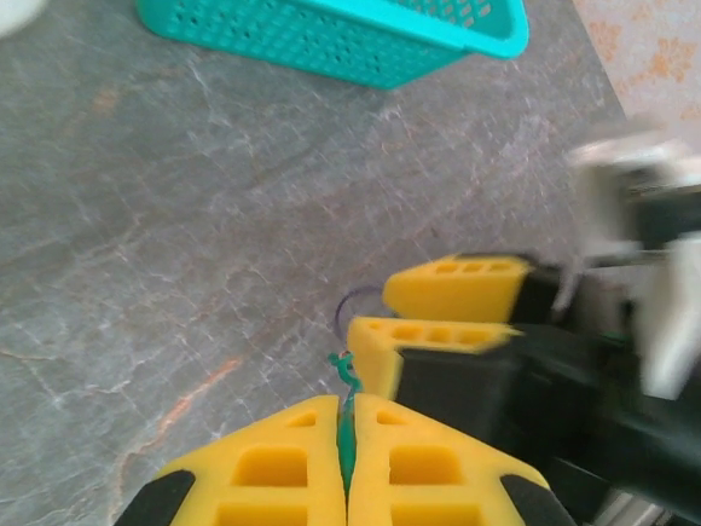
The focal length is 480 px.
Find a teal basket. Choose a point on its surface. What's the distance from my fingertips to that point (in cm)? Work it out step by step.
Where the fingertips would meet: pixel (345, 421), depth: about 9.4 cm
Teal basket: pixel (368, 19), depth: about 24.4 cm
Ahead = object depth - fingertip depth = 24.4 - 9.4 = 15.0 cm
Right of the fingertips: about 1.3 cm
Down from the fingertips: about -15.1 cm
Distance = sqrt(ahead^2 + right^2 + down^2) = sqrt(15.0^2 + 1.3^2 + (-15.1)^2) = 21.3 cm
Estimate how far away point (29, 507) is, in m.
0.21
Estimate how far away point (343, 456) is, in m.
0.07
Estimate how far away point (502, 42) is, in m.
0.29
